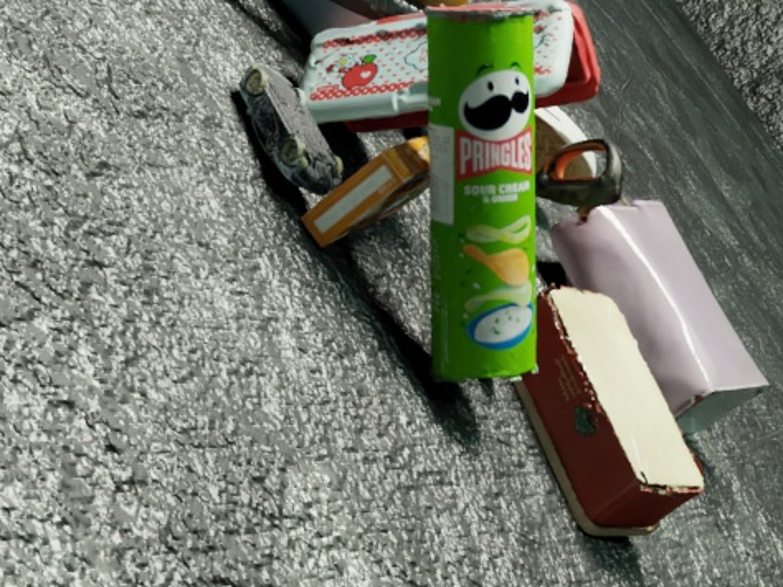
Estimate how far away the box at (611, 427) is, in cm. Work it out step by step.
Edge pixels: (539, 295), (657, 527)
True size ≈ 18.4 cm
Size in pixels = √((657 − 539)² + (527 − 295)²) = 260 px
Focal length ≈ 1520 px
Distance from the camera = focal length × true size / size in pixels = 1520 × 18.4 / 260 = 107.6 cm
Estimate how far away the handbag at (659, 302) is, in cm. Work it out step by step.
Edge pixels: (595, 208), (719, 419)
True size ≈ 20.9 cm
Size in pixels = √((719 − 595)² + (419 − 208)²) = 245 px
Distance from the camera = focal length × true size / size in pixels = 1520 × 20.9 / 245 = 129.7 cm
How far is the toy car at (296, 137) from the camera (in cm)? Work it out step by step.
Edge pixels: (247, 69), (325, 193)
True size ≈ 9.5 cm
Size in pixels = √((325 − 247)² + (193 − 69)²) = 146 px
Distance from the camera = focal length × true size / size in pixels = 1520 × 9.5 / 146 = 98.9 cm
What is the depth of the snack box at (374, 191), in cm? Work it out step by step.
Edge pixels: (308, 233), (429, 153)
True size ≈ 9.7 cm
Size in pixels = √((429 − 308)² + (233 − 153)²) = 145 px
Distance from the camera = focal length × true size / size in pixels = 1520 × 9.7 / 145 = 101.7 cm
